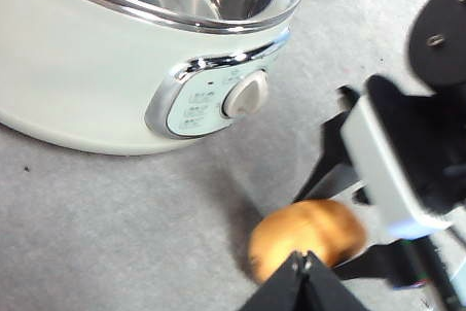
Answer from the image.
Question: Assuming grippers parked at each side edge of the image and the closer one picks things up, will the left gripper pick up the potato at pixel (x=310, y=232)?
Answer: no

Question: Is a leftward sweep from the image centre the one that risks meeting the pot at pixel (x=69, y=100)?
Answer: yes

